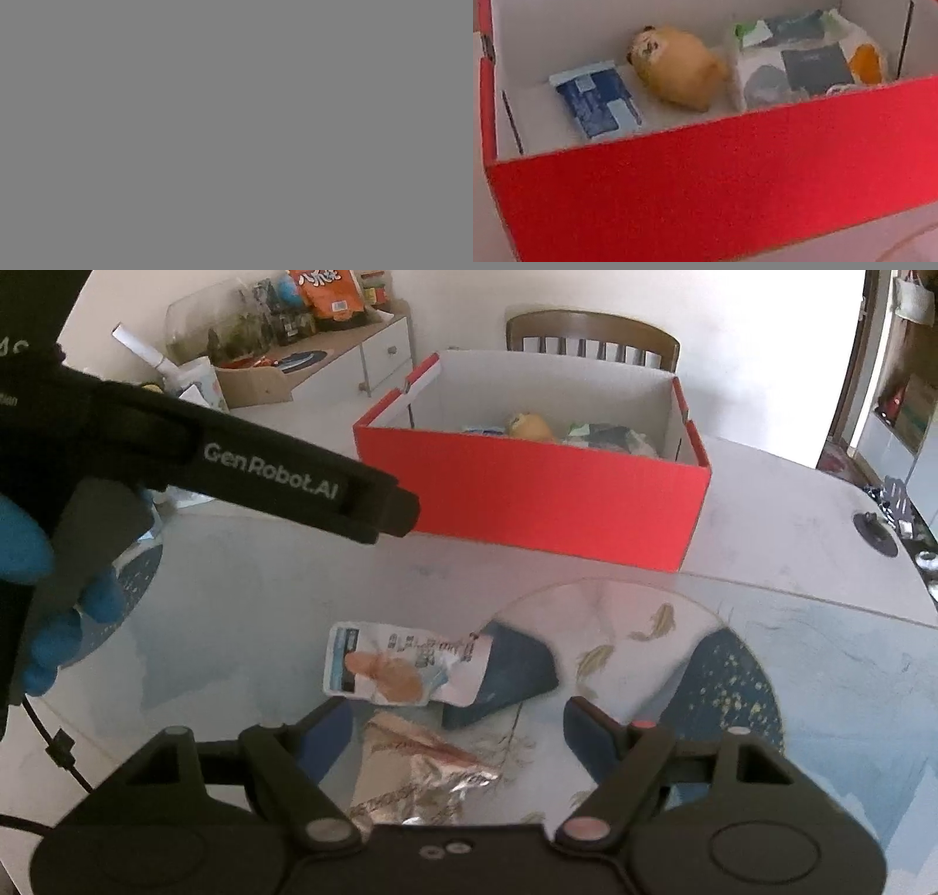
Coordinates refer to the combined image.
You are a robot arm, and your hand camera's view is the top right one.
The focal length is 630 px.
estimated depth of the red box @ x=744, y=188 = 307mm.
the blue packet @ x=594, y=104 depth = 419mm.
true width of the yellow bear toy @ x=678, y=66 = 73mm.
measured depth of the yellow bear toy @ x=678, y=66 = 409mm.
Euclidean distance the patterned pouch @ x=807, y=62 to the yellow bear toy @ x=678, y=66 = 86mm.
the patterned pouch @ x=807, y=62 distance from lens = 409mm.
